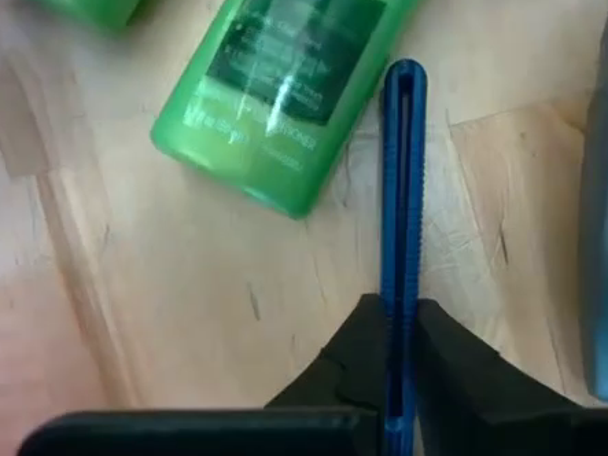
1. what is distance of pixel x=566, y=301 to the camera
Around 9.6 cm.
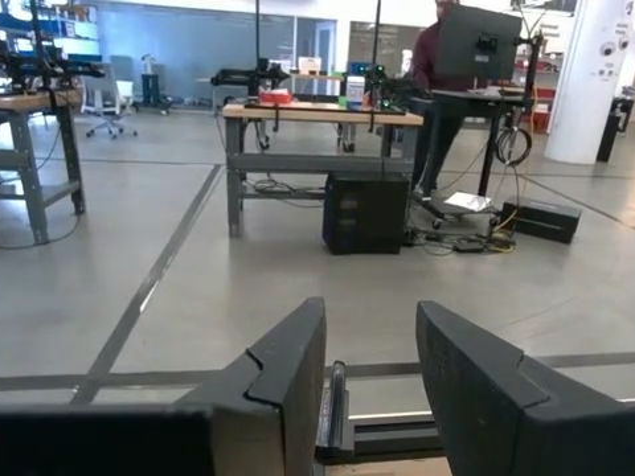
2. what is distance of pixel x=53, y=246 to the camera
Around 267.0 cm.
